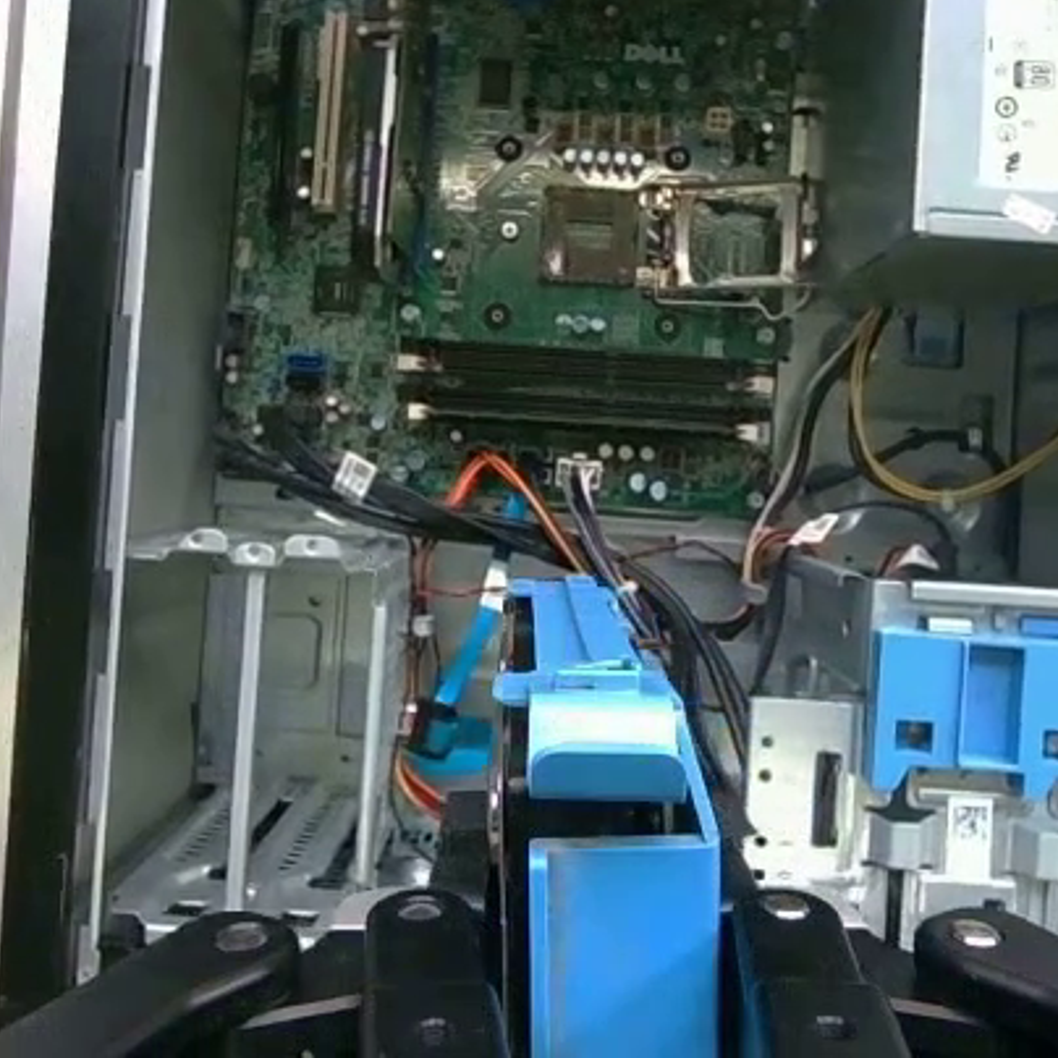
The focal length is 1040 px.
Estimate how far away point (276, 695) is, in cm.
46.8
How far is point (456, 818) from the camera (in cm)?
14.4
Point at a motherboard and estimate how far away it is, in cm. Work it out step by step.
Pixel: (519, 239)
Edges: (239, 205), (807, 256)
Apparent size = √((807 − 239)² + (256 − 205)²) = 570 px
Physical size ≈ 24.7 cm
Depth = focal length × physical size / apparent size = 1040 × 24.7 / 570 = 45.1 cm
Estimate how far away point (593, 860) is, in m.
0.113
